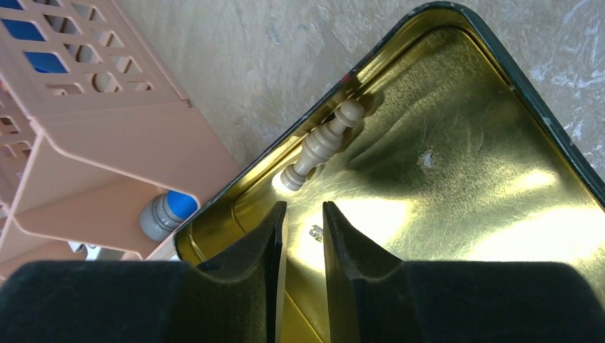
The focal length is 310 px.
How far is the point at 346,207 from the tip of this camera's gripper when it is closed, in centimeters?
3.2

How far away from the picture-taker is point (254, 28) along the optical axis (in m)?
0.17

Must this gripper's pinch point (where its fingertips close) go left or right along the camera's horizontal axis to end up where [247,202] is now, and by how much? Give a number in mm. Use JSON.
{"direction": "left", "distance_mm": 38}

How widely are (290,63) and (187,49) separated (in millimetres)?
75

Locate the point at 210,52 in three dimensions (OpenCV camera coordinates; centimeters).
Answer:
(-6.0, -7.6, 18.9)

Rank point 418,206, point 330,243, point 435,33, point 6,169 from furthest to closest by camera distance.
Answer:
point 6,169, point 418,206, point 435,33, point 330,243

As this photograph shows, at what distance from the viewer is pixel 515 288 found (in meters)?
0.03

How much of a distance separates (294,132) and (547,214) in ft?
0.37

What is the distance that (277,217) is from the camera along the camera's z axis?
0.392 ft

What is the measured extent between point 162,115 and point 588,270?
0.737ft

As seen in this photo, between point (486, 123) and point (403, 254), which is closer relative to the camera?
point (486, 123)

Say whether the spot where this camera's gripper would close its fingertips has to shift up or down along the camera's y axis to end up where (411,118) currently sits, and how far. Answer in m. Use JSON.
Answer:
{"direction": "up", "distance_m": 0.042}

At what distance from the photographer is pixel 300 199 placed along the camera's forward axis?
184mm

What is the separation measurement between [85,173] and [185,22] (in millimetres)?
110

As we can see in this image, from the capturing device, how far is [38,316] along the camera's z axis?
0.03 m

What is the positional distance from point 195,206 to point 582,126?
19.4cm

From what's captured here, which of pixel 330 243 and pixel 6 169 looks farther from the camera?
pixel 6 169

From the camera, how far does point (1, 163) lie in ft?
0.60

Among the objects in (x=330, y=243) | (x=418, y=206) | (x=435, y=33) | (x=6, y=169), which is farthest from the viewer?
(x=6, y=169)

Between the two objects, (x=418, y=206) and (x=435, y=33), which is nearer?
(x=435, y=33)

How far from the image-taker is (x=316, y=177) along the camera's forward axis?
17.5 centimetres

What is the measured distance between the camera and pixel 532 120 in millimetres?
122

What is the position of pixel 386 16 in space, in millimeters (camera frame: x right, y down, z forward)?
(35, -73, 140)

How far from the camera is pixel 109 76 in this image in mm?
177

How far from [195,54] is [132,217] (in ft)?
0.40

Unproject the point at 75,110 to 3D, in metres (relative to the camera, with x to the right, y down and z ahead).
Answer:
(-0.111, -0.032, 0.146)

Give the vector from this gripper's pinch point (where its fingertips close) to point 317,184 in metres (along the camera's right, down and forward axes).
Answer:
(0.007, -0.011, 0.027)
